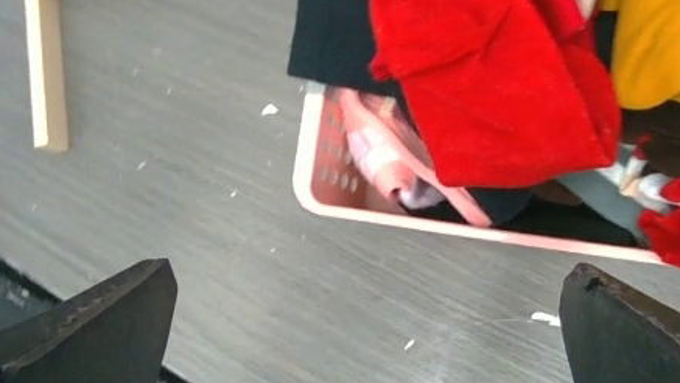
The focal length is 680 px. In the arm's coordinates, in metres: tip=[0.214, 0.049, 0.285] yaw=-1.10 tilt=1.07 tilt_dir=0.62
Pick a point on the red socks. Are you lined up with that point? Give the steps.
Red socks: at (492, 45)
Going straight down, the gripper lands at: (484, 298)
Offset right in the image ≈ 0.020 m
Offset up in the image ≈ 0.104 m
Image right, in the arm's axes = (cos(yaw), sin(yaw)) = (cos(-1.10), sin(-1.10)) = (0.454, -0.891)
Image up, in the arm's axes = (-sin(yaw), cos(yaw)) = (0.891, 0.454)
Move = offset right · image right + offset up · image up = 0.020 · (0.454, -0.891) + 0.104 · (0.891, 0.454) = (0.102, 0.029) m
Target = tip + move = (0.214, 0.049) + (0.102, 0.029) = (0.316, 0.078) m
Length of the move = √(0.102² + 0.029²) = 0.106 m
Lined up (within 0.02 m)? 0.106 ≥ 0.02, so no
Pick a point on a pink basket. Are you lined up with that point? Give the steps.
Pink basket: at (626, 256)
Going straight down, the gripper lands at: (484, 298)
Offset right in the image ≈ 0.074 m
Offset up in the image ≈ 0.018 m
Image right, in the arm's axes = (cos(yaw), sin(yaw)) = (cos(-1.10), sin(-1.10)) = (0.454, -0.891)
Image up, in the arm's axes = (-sin(yaw), cos(yaw)) = (0.891, 0.454)
Move = offset right · image right + offset up · image up = 0.074 · (0.454, -0.891) + 0.018 · (0.891, 0.454) = (0.050, -0.058) m
Target = tip + move = (0.214, 0.049) + (0.050, -0.058) = (0.264, -0.009) m
Length of the move = √(0.050² + (-0.058)²) = 0.077 m
Lined up (within 0.02 m)? 0.077 ≥ 0.02, so no
